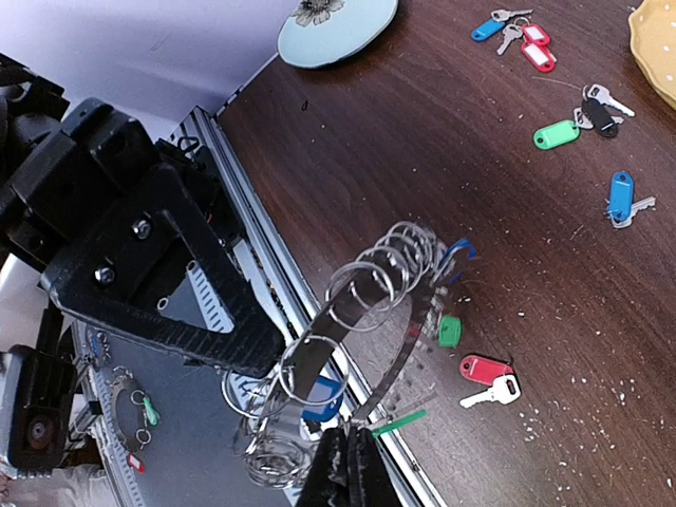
Does the green-tagged key at (562, 132) appear somewhere other than left of the photo's centre?
yes
If this photo were rotated 90 degrees clockwise, would the red-tagged key at (477, 369) end up nearer the bottom or top?
bottom
Suppose the picture is rotated 360 degrees. Which side of the gripper would the red-tagged key at (477, 369) then be on, left or right?
right
